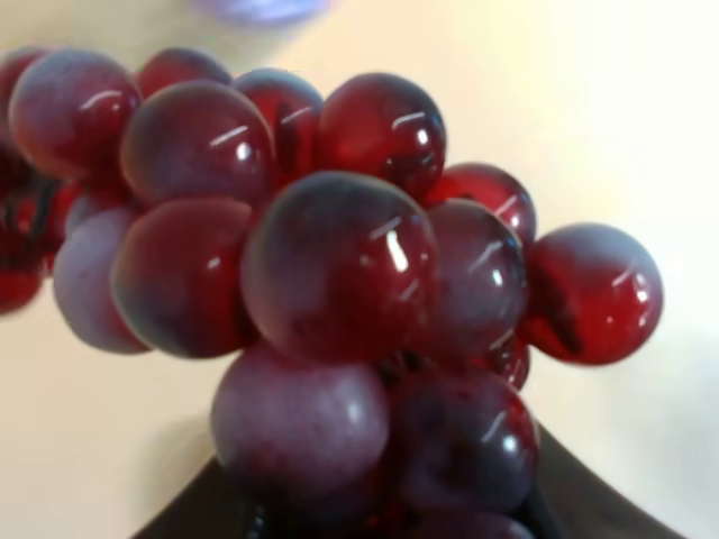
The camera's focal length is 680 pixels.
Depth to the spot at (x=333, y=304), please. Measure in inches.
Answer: Approx. 2.7 inches
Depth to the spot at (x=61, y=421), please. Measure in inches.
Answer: Approx. 9.5 inches
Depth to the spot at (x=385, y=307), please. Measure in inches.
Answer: Approx. 2.8 inches
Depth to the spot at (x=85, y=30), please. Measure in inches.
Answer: Approx. 10.9 inches
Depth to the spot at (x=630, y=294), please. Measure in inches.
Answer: Approx. 3.6 inches
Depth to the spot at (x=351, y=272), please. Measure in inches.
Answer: Approx. 2.7 inches
